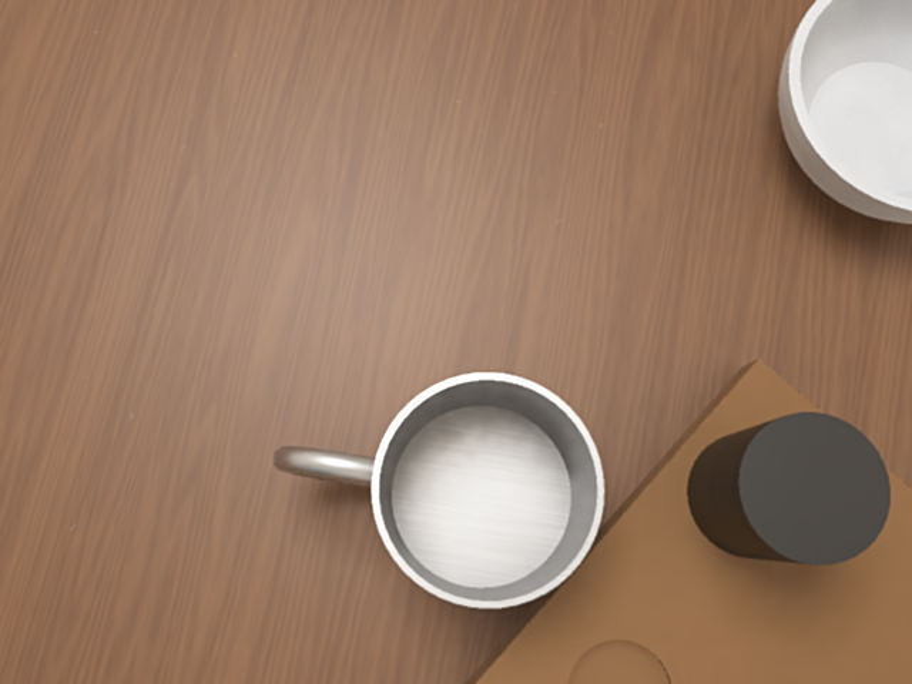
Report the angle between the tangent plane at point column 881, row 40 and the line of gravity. Approximately 45°.
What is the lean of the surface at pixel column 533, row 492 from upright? Approximately 90°.
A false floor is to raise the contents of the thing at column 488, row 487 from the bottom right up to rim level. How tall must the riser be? Approximately 6.9cm.
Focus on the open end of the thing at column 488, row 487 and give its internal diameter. Approximately 7.6cm.
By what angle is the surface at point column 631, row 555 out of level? Approximately 0°.
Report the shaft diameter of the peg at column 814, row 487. Approximately 5.0cm.
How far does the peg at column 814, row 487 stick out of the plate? Approximately 6.6cm.
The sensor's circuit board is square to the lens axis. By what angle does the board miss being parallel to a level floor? Approximately 12°.
